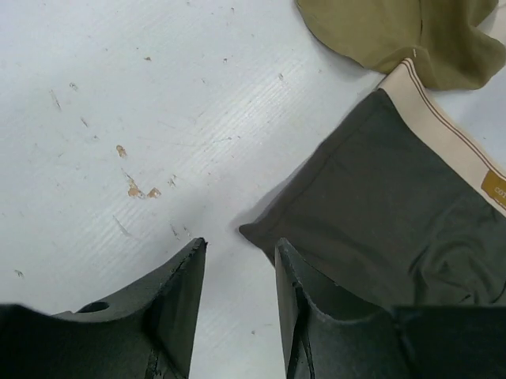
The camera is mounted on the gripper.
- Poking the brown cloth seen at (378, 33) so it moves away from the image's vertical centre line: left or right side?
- Left.
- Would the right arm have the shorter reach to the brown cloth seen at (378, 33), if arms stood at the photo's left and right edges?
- Yes.
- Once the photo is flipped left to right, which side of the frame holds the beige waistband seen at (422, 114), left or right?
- Left.
